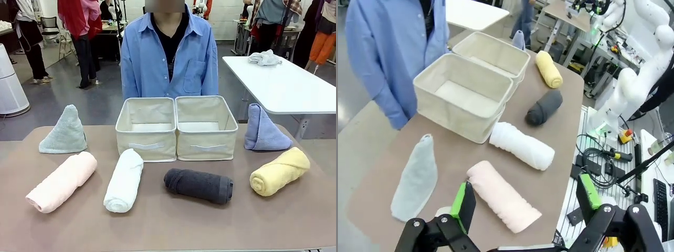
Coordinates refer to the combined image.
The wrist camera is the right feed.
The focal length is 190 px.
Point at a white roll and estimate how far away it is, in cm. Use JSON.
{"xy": [522, 146], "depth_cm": 58.1}
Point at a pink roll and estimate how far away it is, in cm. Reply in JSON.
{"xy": [503, 200], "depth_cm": 46.8}
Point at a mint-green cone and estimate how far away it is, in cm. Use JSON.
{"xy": [415, 181], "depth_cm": 39.4}
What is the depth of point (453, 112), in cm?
54.8
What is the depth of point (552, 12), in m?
1.85
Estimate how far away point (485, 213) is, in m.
0.50
